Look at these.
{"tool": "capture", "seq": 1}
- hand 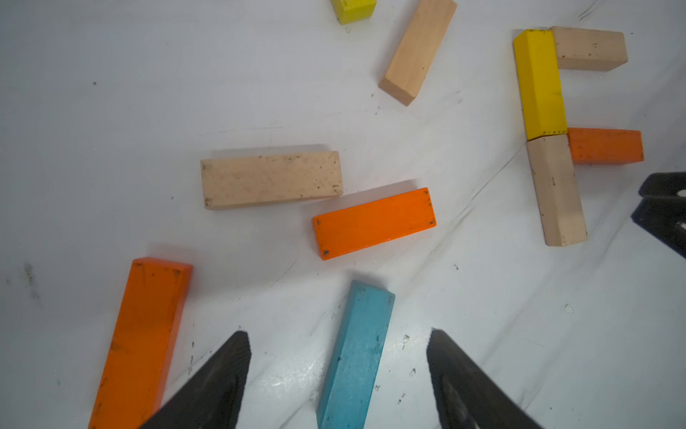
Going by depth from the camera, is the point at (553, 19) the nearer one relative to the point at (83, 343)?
No
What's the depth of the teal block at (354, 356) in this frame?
158 millimetres
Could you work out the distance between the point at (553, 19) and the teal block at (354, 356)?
342 millimetres
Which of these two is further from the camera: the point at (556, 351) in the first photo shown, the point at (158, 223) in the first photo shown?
The point at (556, 351) in the first photo shown
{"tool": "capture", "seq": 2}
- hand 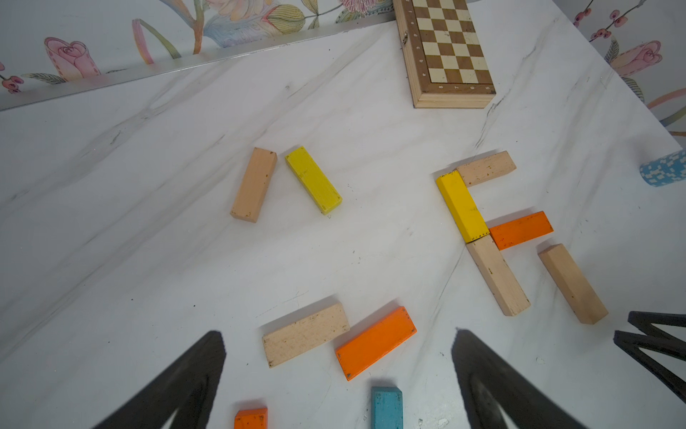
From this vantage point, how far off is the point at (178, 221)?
289 millimetres
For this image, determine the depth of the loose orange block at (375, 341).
257 millimetres
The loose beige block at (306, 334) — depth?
252 millimetres
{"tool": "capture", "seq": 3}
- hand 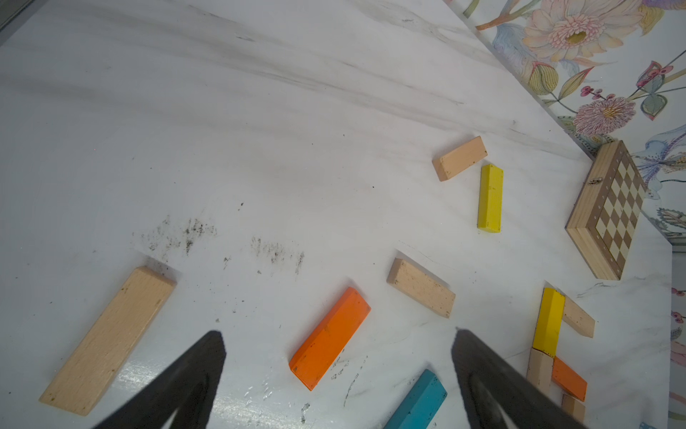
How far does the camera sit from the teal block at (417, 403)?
256 millimetres
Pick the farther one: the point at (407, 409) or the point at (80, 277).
The point at (407, 409)
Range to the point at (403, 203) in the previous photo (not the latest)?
325 millimetres
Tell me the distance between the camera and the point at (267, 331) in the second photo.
262 millimetres
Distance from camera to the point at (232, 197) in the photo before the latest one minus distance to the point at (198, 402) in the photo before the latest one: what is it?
223 millimetres
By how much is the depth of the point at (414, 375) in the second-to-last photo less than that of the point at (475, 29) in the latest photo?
156 millimetres
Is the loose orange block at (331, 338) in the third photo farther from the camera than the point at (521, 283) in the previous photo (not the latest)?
No
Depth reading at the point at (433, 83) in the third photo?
340 millimetres
